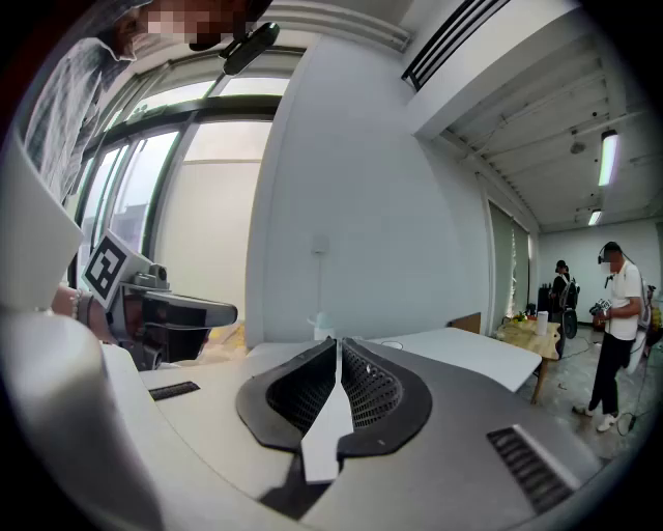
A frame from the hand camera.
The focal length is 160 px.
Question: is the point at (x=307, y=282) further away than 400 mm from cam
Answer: yes

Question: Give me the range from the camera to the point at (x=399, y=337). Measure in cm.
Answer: That's 79.4 cm.

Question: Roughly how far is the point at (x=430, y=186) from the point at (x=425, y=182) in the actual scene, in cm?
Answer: They're about 6.3 cm apart.

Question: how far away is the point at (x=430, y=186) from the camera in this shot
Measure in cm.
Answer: 113.6 cm.

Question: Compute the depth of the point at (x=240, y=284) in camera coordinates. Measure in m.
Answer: It's 0.994 m away.

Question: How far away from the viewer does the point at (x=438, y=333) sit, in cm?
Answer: It's about 80.1 cm away.

